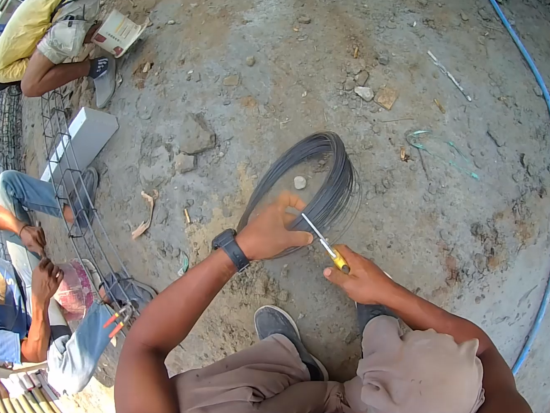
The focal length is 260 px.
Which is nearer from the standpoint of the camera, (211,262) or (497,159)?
(211,262)

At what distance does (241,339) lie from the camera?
653 millimetres

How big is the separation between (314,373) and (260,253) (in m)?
0.390

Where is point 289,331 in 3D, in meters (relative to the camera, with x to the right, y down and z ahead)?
(0.031, 0.317, 0.590)

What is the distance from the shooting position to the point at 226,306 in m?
0.695

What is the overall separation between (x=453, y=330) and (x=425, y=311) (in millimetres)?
62

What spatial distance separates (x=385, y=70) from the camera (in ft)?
2.061

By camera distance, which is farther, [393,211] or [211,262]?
[393,211]

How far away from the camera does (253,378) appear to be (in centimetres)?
34.3

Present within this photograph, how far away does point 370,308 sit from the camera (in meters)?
0.537

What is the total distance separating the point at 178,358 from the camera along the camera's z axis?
775mm

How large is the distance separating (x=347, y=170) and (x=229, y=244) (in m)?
0.260

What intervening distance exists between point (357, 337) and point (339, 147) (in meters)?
0.478

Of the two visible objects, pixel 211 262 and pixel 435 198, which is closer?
pixel 211 262

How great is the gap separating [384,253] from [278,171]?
352 mm

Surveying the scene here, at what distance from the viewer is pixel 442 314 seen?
32.8 cm

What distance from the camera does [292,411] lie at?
32.7 cm

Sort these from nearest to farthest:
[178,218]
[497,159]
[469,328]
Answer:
1. [469,328]
2. [497,159]
3. [178,218]

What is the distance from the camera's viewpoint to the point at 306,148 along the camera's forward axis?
2.127ft

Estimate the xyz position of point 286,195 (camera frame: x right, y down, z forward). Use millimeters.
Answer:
(19, -19, 441)

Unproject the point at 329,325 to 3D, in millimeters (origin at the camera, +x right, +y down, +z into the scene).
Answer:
(138, 314, 606)

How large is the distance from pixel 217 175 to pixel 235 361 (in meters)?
0.533

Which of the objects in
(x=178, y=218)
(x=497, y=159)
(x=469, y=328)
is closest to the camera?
(x=469, y=328)
